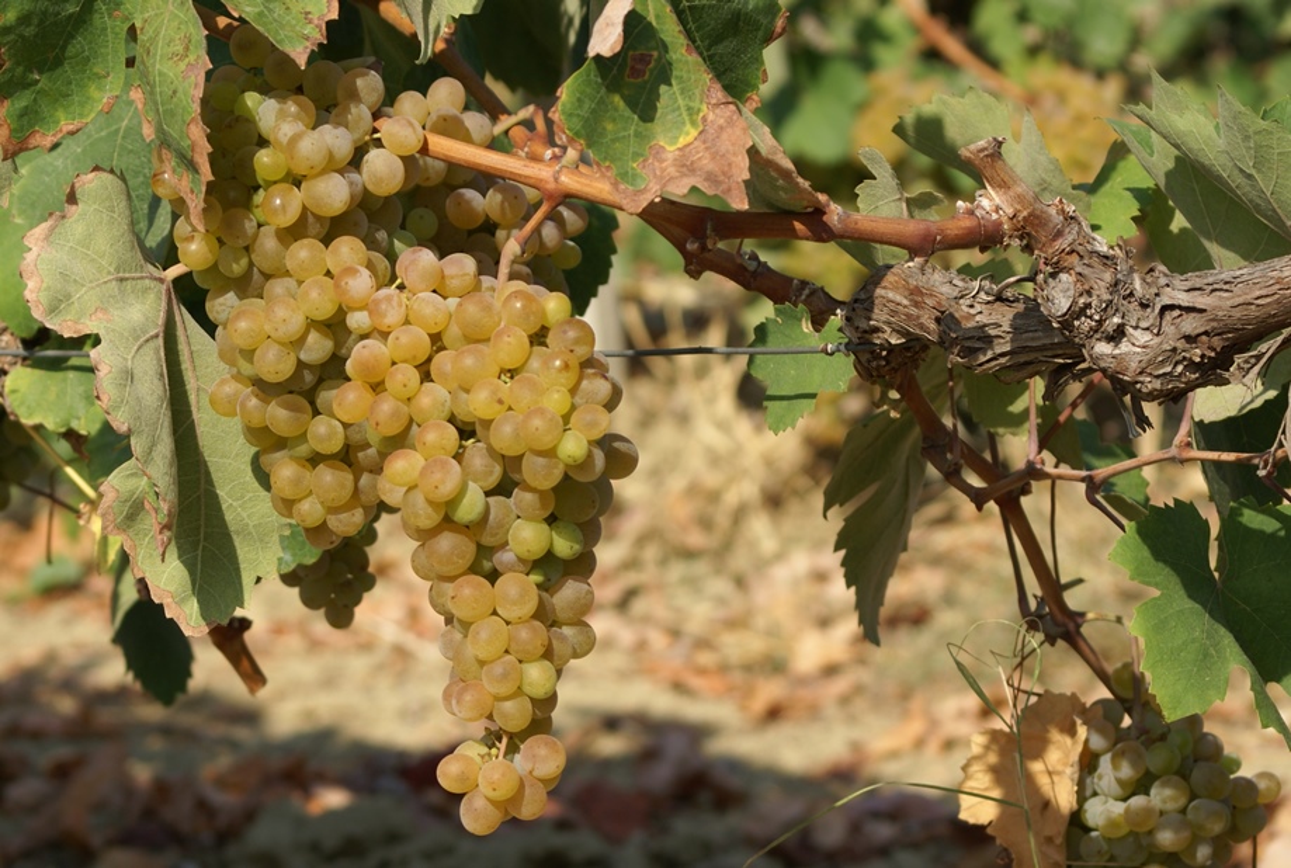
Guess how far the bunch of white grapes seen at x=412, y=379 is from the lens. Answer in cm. 65.4 cm
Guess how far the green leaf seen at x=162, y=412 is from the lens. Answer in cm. 68.1 cm
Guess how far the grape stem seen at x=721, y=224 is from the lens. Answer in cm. 70.4 cm
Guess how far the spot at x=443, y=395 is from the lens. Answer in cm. 65.2 cm
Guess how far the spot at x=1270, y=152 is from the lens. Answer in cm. 67.2 cm
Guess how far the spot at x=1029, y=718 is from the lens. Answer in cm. 81.2 cm
